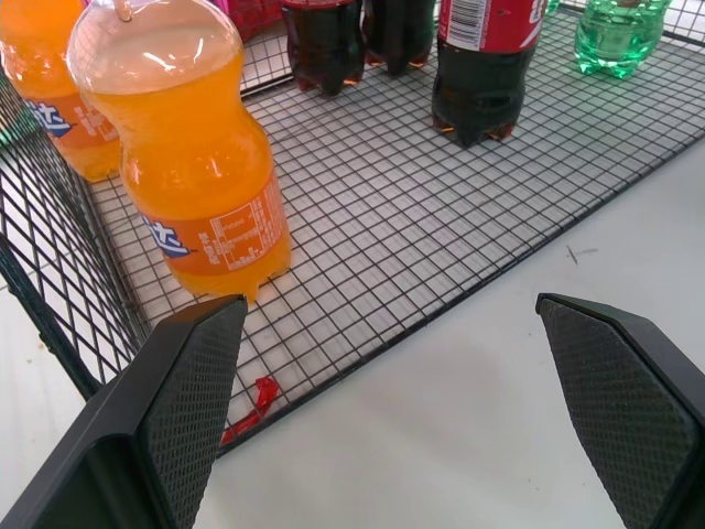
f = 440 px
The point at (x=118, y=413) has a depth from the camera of 6.1 centimeters.
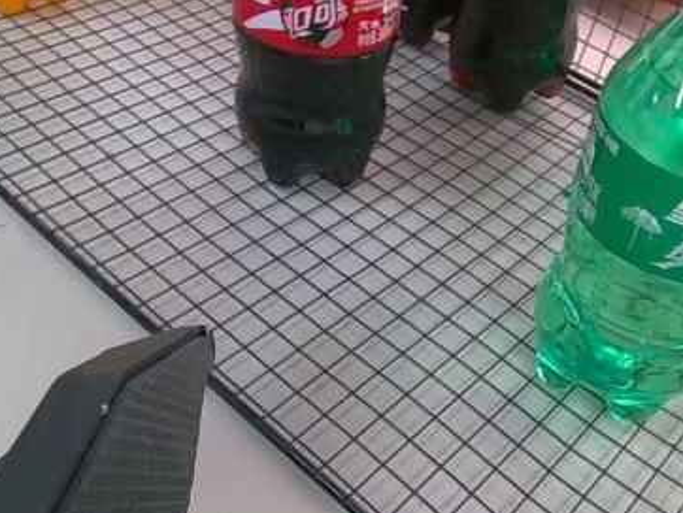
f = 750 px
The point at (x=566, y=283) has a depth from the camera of 23.2 centimeters.
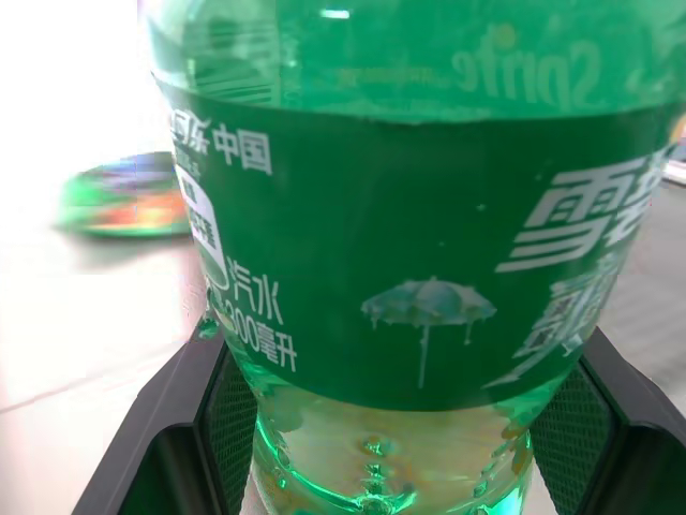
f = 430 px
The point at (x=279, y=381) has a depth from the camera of 6.2 centimeters.
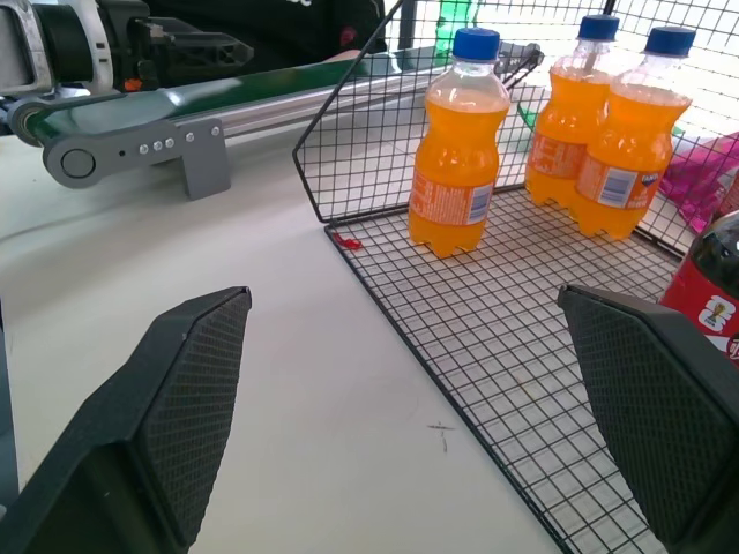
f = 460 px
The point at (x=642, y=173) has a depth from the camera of 34.8 centimeters.
